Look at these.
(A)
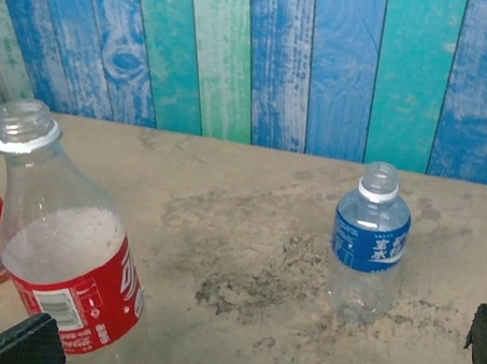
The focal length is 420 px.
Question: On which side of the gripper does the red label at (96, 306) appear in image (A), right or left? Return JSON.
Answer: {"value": "left"}

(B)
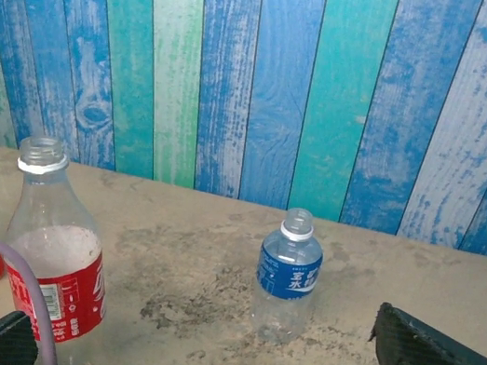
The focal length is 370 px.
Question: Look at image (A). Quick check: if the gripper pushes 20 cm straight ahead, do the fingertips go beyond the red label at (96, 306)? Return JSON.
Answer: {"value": true}

